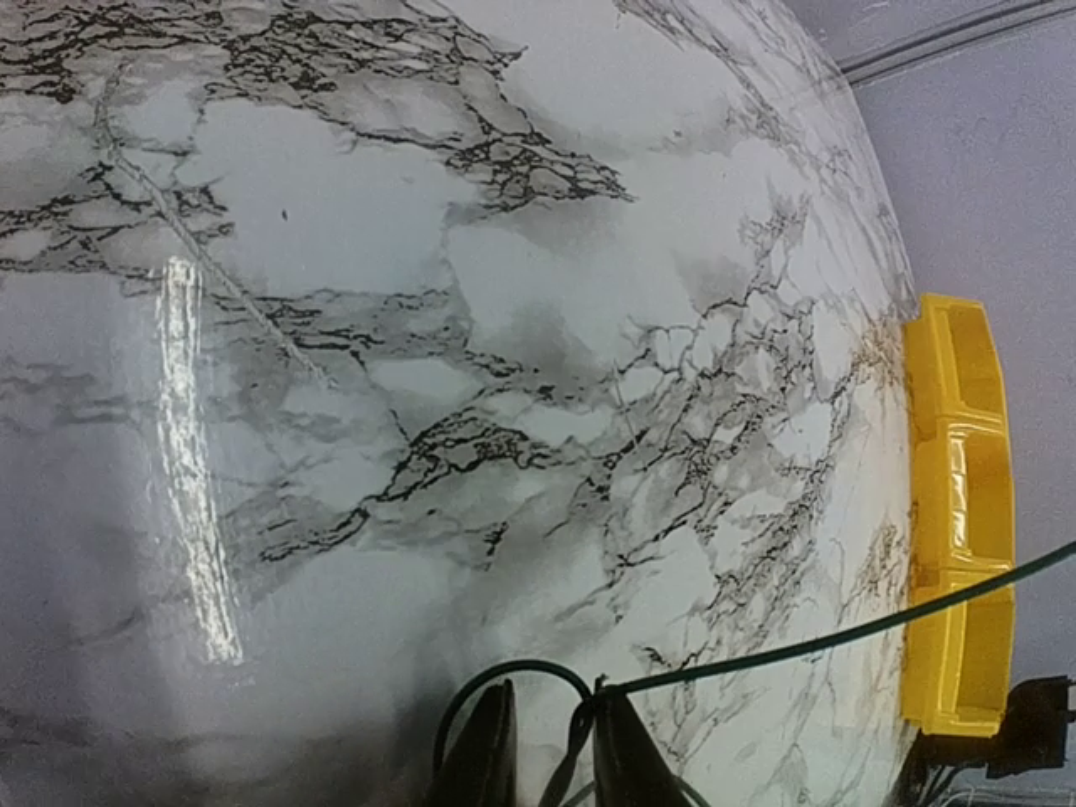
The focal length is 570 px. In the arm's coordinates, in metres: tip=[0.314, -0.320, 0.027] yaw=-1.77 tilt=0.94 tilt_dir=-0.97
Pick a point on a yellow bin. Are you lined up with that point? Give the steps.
Yellow bin: pixel (959, 651)
Where the gripper would land if lowered straight down: (487, 687)
Error right in the picture ≈ 0.373 m
Error up in the picture ≈ -0.078 m (as if seen from straight overhead; perspective puts the point's pixel above the landing spot)
Picture right, in the arm's axes = (cos(yaw), sin(yaw)) = (cos(-1.77), sin(-1.77)) = (-0.198, -0.980)
Picture up, in the arm's axes = (-sin(yaw), cos(yaw)) = (0.980, -0.198)
Move = error right × picture right + error up × picture up = 0.373 × (-0.198, -0.980) + (-0.078) × (0.980, -0.198) = (-0.150, -0.350) m
New position = tip + move = (0.314, -0.320) + (-0.150, -0.350) = (0.164, -0.670) m
Distance to move = √((-0.150)² + (-0.350)²) = 0.381 m
Lined up (within 0.02 m)? 0.381 ≥ 0.02, so no
